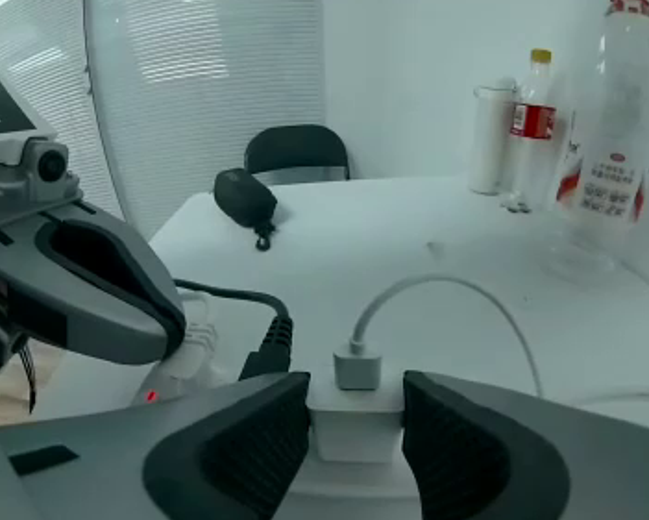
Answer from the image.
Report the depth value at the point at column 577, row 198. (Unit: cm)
Looks like 19.6 cm.
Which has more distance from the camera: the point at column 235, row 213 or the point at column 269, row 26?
The point at column 269, row 26 is more distant.
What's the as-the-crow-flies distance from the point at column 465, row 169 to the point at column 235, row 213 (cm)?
About 49.1 cm apart.
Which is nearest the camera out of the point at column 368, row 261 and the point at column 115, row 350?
The point at column 115, row 350, I think.
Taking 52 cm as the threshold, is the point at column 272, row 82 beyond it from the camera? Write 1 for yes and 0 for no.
1
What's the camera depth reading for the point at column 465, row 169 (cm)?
55.5 cm, roughly.
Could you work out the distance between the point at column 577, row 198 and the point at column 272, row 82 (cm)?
Close to 125.9 cm.
